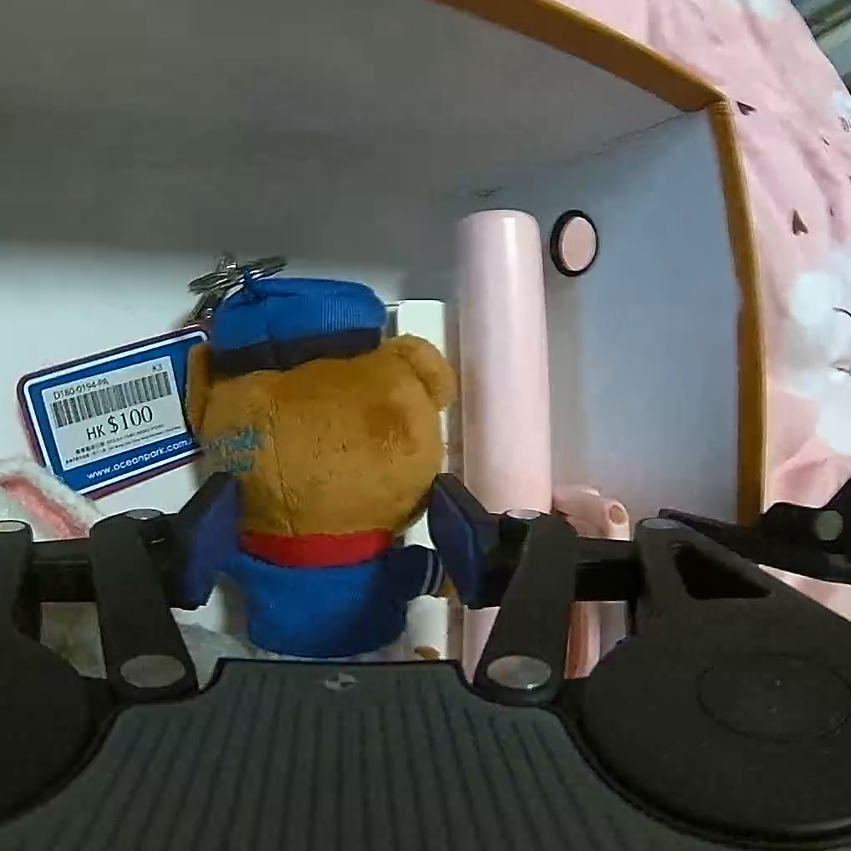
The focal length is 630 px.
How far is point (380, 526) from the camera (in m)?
0.134
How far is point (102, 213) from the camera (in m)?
0.181
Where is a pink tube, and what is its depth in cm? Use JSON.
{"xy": [503, 316], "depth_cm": 18.3}
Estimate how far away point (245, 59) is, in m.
0.145
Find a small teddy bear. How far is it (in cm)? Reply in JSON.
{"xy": [318, 410], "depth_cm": 13.5}
